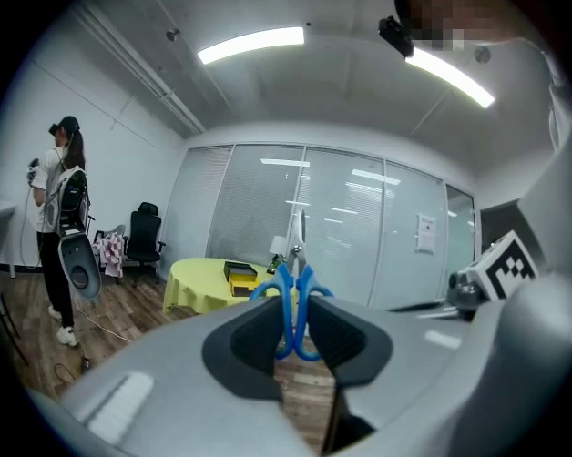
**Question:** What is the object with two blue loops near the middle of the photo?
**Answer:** It looks like a pair of scissors with blue handles.

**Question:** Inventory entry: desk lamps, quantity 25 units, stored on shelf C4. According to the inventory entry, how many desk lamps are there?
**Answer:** 25 units

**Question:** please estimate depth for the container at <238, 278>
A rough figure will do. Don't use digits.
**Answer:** eighty-eight centimetres

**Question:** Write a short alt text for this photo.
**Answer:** A wide-angle view from a gripper in an office, with a person in a cap standing on the left and a round table in front of a glass partition.

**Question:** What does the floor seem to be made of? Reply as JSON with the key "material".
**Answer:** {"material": "wood or wood-look planks"}

